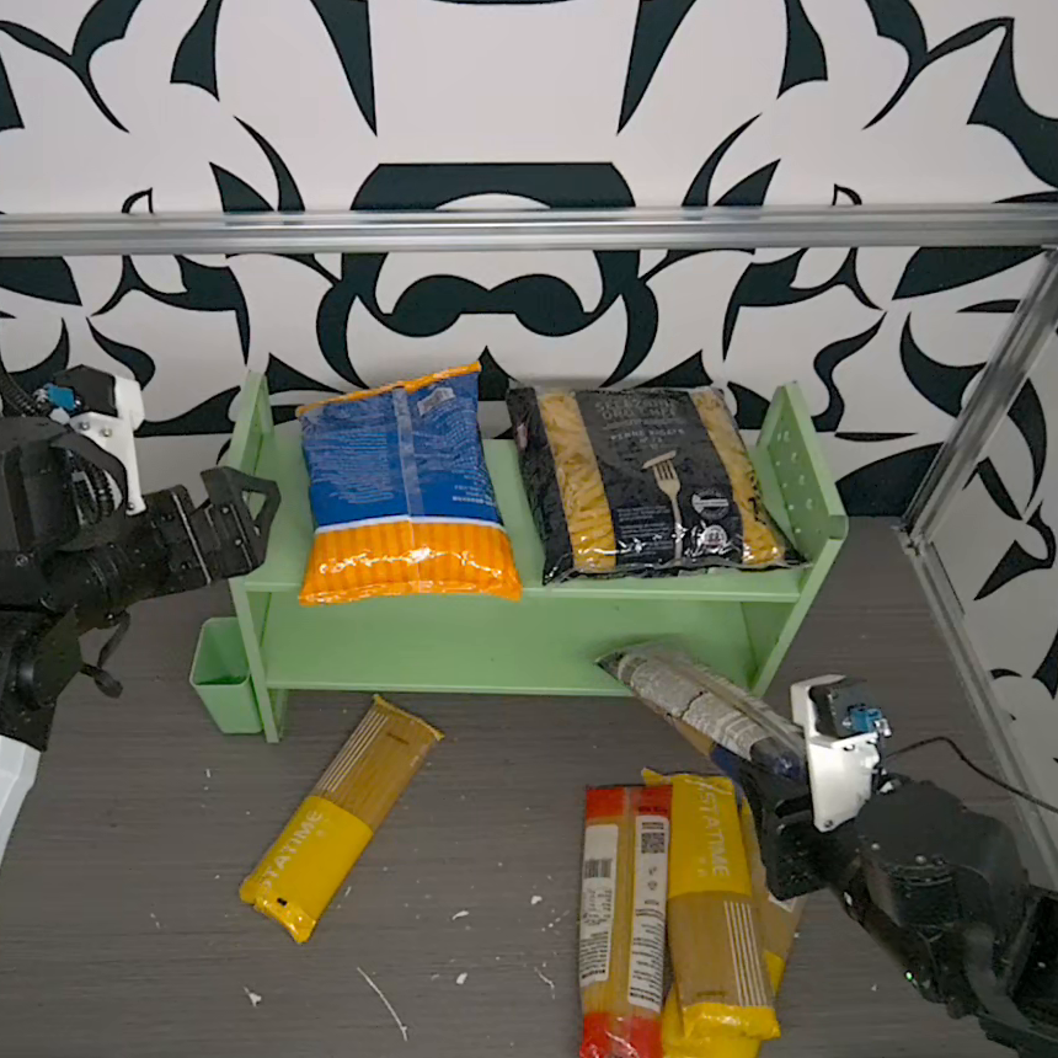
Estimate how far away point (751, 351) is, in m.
1.080
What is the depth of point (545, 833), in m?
0.947
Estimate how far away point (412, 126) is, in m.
0.890
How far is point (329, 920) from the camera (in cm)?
89.5
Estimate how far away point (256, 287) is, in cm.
101.4
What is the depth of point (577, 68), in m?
0.847
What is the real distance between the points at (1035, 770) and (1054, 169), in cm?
63.4
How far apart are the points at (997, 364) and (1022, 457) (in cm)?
11.0
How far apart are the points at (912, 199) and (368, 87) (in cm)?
55.7
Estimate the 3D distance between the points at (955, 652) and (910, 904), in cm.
78.9
